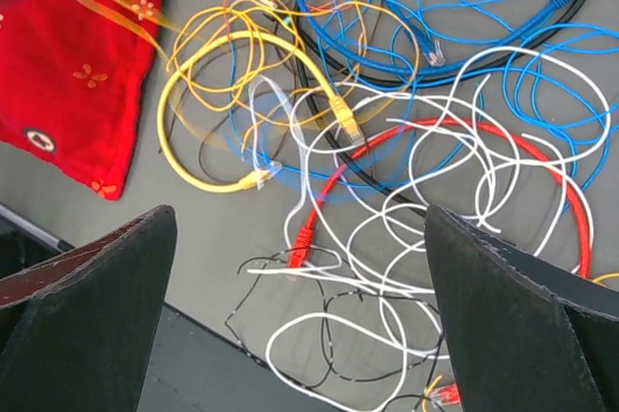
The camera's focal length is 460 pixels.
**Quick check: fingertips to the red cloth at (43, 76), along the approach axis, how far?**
approximately 27.0 cm

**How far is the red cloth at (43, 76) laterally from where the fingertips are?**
left 26.3 cm

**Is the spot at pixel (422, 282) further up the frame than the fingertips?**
no

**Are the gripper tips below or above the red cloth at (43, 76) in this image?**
below

